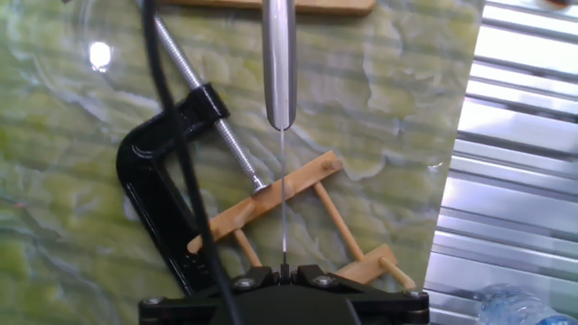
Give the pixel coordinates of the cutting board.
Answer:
(325,4)

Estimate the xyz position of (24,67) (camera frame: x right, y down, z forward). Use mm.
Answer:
(-288, -99, 442)

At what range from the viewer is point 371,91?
0.427 meters

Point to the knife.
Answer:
(280, 62)

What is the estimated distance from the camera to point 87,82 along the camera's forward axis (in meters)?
0.440

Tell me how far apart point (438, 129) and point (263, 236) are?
8.45 inches

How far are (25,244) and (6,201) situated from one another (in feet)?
0.166

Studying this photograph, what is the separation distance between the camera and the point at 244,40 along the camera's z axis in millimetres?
432

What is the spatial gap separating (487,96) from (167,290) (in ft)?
1.286

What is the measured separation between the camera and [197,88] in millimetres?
411

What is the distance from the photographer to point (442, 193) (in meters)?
0.424

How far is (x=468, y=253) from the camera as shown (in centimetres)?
42.5

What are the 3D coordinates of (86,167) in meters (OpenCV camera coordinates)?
(-0.220, 0.009, 0.440)

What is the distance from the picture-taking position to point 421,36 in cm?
42.4

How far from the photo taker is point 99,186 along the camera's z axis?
1.443 ft

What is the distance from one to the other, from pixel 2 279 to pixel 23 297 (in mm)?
31
